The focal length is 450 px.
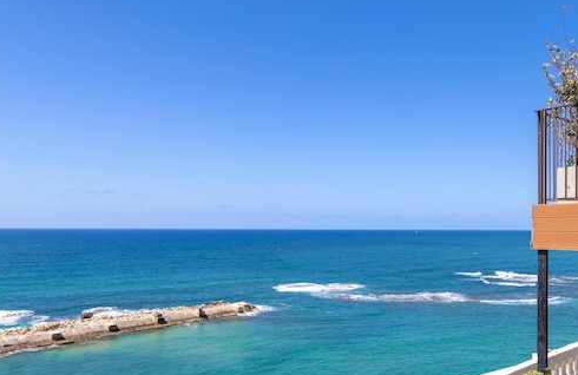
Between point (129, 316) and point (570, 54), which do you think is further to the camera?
point (129, 316)

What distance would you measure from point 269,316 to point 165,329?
25.4 ft

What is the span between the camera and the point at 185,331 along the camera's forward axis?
3091 cm

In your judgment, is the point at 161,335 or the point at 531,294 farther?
the point at 531,294

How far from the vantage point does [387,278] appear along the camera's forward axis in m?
57.3

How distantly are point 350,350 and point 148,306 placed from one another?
78.4ft

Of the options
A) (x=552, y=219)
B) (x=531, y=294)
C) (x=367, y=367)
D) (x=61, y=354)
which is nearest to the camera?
(x=552, y=219)

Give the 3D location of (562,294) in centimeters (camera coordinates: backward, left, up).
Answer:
(-4069, -2596, -1016)

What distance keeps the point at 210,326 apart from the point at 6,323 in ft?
51.3

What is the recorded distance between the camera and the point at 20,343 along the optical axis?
2788 cm

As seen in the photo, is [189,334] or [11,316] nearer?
[189,334]

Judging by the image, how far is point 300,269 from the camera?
73.2 m

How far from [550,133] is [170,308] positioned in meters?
37.0

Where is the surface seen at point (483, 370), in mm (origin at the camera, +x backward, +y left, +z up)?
(-20028, -8966, -8474)

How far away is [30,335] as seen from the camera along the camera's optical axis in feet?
94.7

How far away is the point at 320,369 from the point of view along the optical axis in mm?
21320

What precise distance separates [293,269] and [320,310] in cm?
3686

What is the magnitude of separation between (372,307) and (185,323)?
49.5ft

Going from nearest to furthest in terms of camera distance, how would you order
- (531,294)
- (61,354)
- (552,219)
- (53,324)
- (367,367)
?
1. (552,219)
2. (367,367)
3. (61,354)
4. (53,324)
5. (531,294)

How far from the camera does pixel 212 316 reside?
115ft

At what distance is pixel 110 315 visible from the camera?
3675 cm

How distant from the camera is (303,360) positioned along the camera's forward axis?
905 inches

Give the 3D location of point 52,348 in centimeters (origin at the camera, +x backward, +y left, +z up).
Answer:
(-2766, 1401, -959)
